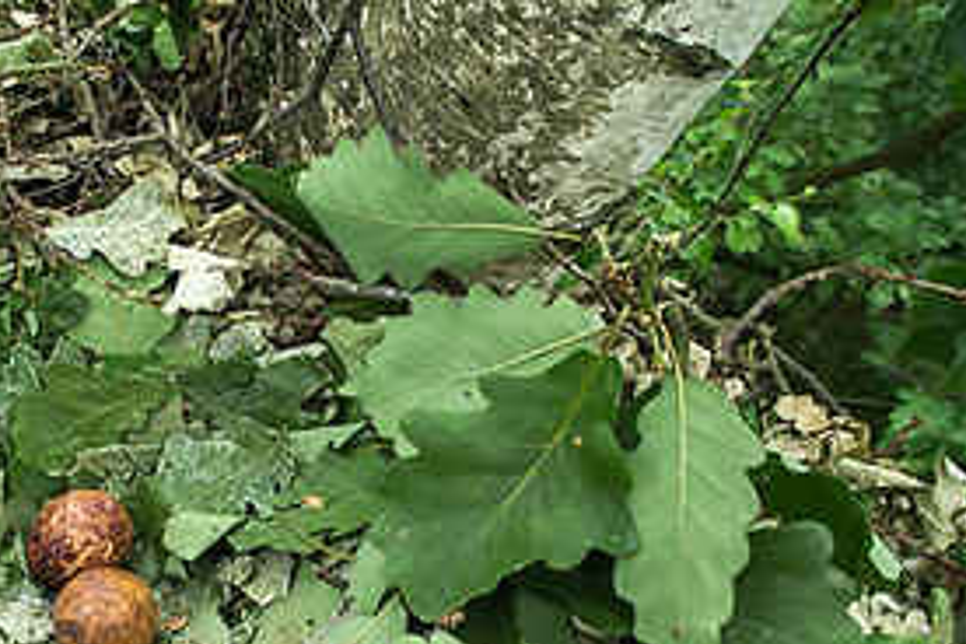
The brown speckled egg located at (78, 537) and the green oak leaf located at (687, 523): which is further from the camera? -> The brown speckled egg
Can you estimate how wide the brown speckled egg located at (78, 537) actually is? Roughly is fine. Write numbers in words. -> Three centimetres
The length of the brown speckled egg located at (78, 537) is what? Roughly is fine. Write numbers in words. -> Five centimetres
